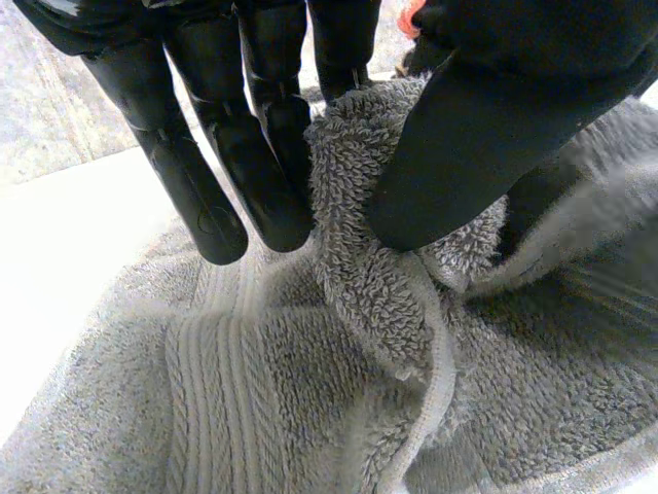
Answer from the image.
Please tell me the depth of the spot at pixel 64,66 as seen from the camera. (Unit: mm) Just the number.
562
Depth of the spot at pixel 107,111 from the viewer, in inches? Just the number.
24.1
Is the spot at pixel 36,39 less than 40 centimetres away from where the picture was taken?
No
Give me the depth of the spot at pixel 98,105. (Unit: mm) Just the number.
601
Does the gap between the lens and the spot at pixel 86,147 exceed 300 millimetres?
Yes
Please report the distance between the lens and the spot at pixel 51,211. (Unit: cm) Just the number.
41.0
